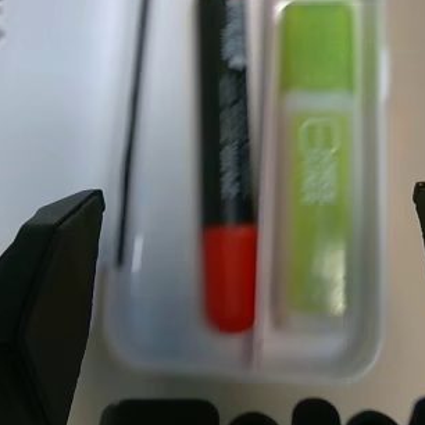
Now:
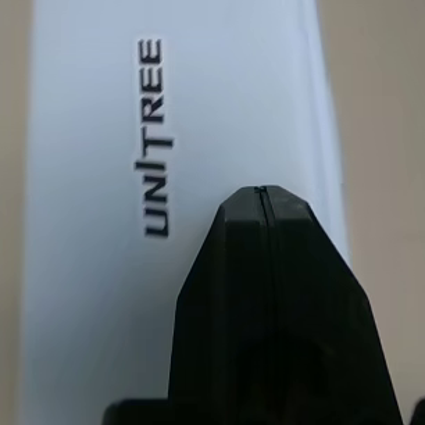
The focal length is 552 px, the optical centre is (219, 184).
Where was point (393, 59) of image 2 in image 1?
out of view
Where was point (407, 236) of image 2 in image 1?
out of view
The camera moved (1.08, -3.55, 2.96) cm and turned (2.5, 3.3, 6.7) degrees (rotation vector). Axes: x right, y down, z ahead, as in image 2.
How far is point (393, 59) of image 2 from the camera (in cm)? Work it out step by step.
In image 1: out of view, so can't triangulate
Estimated depth ≈ 17.9 cm
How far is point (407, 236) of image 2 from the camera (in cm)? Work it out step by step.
In image 1: out of view, so can't triangulate
Estimated depth ≈ 16.3 cm
